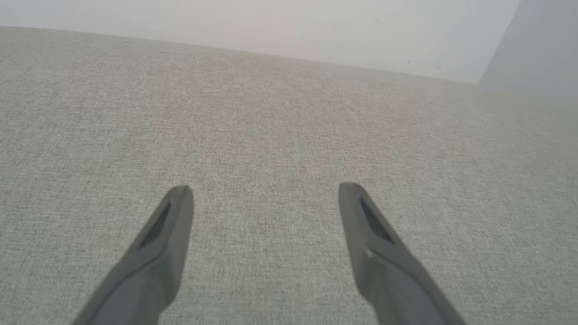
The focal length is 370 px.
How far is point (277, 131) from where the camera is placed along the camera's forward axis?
1.015 feet

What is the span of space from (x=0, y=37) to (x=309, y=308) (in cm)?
45.5

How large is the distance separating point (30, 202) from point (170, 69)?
205 mm

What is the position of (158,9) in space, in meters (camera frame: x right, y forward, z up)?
(-0.228, 0.605, 0.268)

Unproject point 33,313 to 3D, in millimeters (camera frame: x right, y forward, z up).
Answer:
(-125, 176, -74)

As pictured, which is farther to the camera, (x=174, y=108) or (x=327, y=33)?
(x=327, y=33)

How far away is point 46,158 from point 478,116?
40.8 cm

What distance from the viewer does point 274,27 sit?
2.144ft

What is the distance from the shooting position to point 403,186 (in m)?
0.28

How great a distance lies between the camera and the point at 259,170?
26.9 cm

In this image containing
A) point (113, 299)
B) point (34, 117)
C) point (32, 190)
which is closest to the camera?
point (113, 299)

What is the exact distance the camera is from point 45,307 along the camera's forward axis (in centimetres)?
17.9

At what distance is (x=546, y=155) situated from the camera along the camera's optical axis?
0.36 m

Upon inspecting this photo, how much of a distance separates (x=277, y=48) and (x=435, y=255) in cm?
52.6

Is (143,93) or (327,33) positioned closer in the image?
(143,93)

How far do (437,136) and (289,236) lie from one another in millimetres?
195

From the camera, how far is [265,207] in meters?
0.24

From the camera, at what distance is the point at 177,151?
0.27 meters

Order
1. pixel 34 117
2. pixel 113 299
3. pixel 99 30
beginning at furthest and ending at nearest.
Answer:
1. pixel 99 30
2. pixel 34 117
3. pixel 113 299

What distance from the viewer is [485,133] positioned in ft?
1.22

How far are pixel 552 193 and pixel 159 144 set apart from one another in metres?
0.33

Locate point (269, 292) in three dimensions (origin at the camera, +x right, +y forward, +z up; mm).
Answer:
(-11, 207, -71)

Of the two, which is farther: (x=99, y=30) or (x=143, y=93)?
(x=99, y=30)
